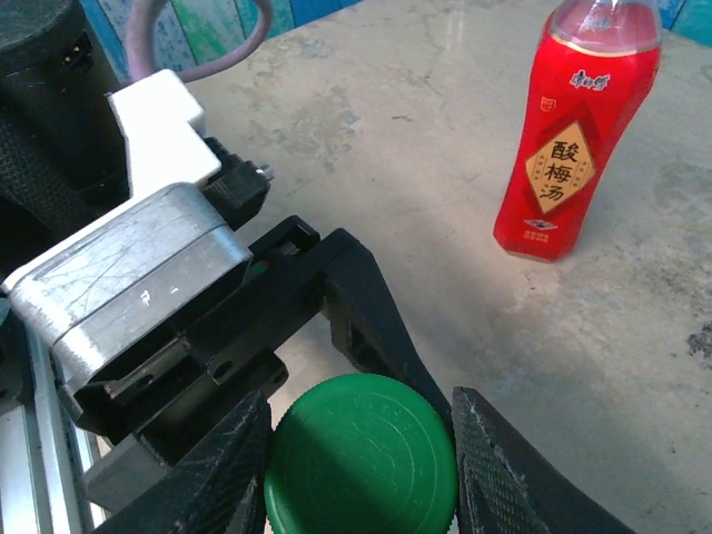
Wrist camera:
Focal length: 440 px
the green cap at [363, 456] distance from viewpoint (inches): 3.4
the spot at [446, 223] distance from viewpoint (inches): 15.0
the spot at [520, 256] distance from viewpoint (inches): 13.8
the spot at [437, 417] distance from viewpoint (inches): 3.5
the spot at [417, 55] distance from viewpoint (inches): 21.0
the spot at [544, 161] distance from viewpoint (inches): 10.6
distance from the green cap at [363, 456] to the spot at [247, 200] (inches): 2.5
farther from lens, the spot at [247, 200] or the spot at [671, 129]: spot at [671, 129]
